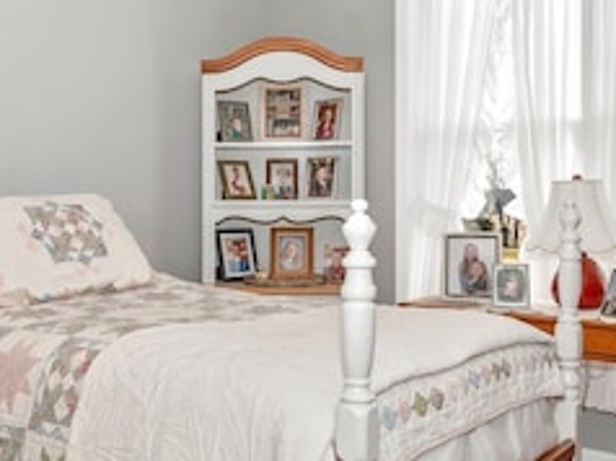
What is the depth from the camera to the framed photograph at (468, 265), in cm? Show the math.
Opposite edges: (471, 232), (471, 300)
True size parallel to the image plane ≈ 28.2 cm
Size in the image = 300 - 232 = 68 px
Focal length ≈ 810 px
Depth = focal length * true size / size in the image = 810 * 28.2 / 68 = 335.9 cm
